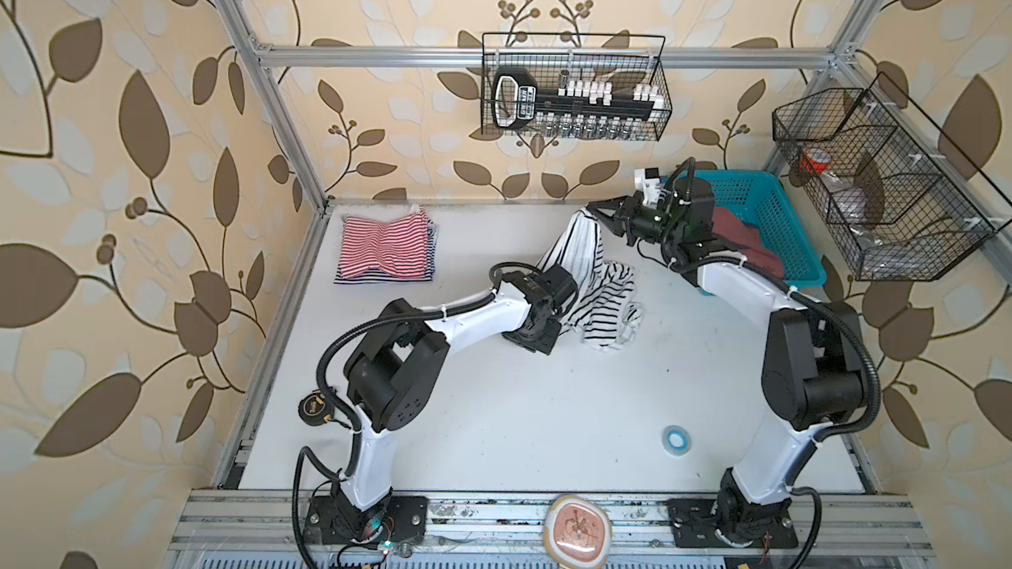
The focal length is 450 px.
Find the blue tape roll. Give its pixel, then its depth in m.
(675, 439), 0.845 m
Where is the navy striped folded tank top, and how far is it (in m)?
(433, 228), 1.160 m
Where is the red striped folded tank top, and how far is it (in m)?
(400, 248), 1.098 m
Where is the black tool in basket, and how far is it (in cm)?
(516, 99), 85.0 cm
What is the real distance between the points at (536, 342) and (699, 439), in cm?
35.6
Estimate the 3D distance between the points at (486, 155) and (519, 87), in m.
0.327
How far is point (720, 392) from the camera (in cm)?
90.2
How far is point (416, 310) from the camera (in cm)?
54.4
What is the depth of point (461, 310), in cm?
56.8
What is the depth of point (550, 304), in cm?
69.7
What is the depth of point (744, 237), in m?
1.131
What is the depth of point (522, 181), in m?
1.216
